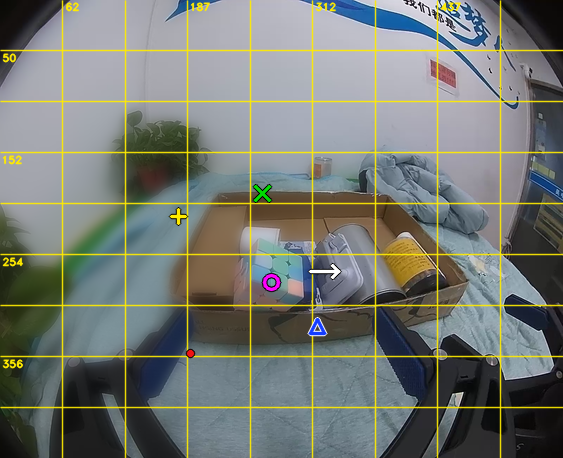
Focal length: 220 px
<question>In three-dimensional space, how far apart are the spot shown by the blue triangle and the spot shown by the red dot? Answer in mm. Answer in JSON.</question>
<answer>{"estimate_mm": 164}</answer>
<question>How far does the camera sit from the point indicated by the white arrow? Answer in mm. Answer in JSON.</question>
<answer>{"estimate_mm": 258}</answer>
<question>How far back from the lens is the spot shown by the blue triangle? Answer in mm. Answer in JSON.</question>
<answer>{"estimate_mm": 237}</answer>
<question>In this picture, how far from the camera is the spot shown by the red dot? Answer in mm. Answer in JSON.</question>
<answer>{"estimate_mm": 236}</answer>
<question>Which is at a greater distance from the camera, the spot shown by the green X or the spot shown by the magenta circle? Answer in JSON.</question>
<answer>{"estimate": "spot shown by the green X"}</answer>
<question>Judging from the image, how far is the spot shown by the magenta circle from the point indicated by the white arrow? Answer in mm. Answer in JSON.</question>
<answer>{"estimate_mm": 93}</answer>
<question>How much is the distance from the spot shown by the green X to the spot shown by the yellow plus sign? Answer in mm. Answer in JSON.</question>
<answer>{"estimate_mm": 264}</answer>
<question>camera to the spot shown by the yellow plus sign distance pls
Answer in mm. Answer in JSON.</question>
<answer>{"estimate_mm": 574}</answer>
